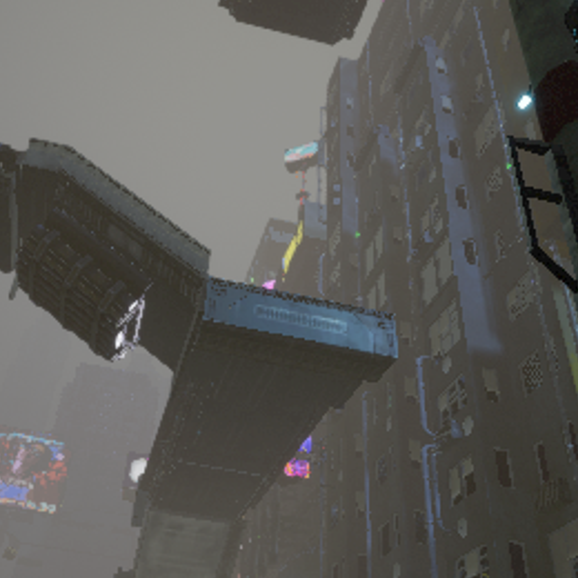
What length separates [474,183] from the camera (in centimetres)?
3128

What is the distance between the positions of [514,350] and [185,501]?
1696 cm

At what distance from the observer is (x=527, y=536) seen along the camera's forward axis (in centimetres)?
2191

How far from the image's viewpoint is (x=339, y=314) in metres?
22.0

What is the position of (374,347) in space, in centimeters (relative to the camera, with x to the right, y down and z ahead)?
(246, 179, 2169)

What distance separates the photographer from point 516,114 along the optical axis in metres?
29.1

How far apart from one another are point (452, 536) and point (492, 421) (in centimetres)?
402

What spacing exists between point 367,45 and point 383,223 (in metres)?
21.0

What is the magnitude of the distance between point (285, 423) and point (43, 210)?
11674mm

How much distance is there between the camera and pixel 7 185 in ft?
70.9

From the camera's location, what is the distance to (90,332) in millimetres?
22078

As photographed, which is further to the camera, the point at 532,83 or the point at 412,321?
the point at 412,321

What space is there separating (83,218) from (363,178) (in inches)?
930

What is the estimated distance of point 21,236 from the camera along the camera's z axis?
80.1 feet

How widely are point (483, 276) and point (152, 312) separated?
42.4ft

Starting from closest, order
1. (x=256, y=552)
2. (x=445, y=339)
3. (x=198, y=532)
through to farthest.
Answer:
(x=445, y=339) → (x=198, y=532) → (x=256, y=552)

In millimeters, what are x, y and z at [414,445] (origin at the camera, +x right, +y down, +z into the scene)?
(5035, 6512, 29903)

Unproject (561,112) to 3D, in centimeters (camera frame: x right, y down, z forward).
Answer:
(335, -220, 935)

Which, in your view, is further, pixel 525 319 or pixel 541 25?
pixel 525 319

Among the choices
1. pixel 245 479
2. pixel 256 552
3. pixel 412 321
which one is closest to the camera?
pixel 245 479

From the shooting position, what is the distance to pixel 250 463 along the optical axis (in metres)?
29.6

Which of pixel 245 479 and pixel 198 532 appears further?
pixel 198 532

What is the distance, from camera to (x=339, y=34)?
3084 cm
